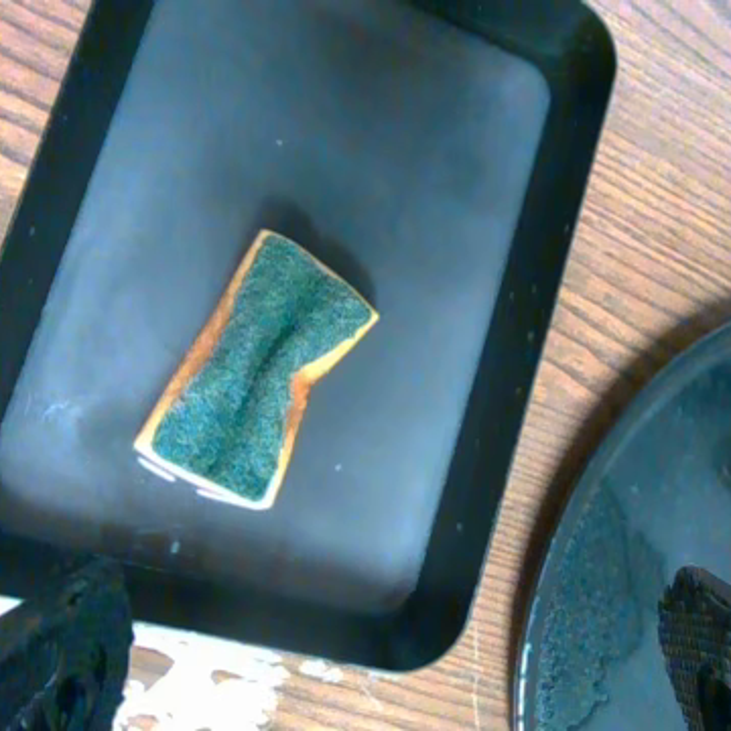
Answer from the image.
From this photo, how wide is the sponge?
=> 1.8 in
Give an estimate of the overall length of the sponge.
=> 3.6 in
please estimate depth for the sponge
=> 9.4 in
